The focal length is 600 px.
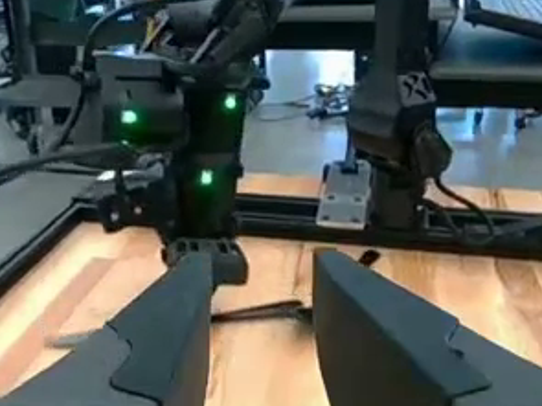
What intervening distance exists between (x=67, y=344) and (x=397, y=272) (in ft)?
1.060

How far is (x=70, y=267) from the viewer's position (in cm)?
60.7

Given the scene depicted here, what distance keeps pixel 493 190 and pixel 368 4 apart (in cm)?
33.1

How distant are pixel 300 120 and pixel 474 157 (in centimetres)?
107.9

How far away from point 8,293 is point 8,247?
6.226 feet

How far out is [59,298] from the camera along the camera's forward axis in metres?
0.553

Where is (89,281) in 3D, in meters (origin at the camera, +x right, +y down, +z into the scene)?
(-0.182, 0.079, 0.582)

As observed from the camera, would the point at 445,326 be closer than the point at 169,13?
Yes

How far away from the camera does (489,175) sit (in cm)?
283.0

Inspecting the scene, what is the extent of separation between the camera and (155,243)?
65.8 centimetres

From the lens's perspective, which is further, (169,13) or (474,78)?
(474,78)

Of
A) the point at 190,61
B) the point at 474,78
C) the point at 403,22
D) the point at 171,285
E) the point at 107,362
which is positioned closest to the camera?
the point at 107,362

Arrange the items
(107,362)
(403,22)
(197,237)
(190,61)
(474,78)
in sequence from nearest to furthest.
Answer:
(107,362) < (190,61) < (197,237) < (403,22) < (474,78)

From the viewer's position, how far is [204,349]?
0.293 feet

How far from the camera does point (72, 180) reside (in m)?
2.897

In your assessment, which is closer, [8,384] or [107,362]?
[107,362]

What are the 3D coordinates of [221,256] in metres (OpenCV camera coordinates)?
(-0.036, 0.037, 0.415)

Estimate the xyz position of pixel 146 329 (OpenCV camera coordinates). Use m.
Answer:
(-0.015, 0.016, 0.073)

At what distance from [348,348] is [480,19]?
34.25 inches

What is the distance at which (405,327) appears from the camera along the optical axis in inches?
3.00

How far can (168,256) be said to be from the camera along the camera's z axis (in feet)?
1.437

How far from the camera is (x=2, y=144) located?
3.236m
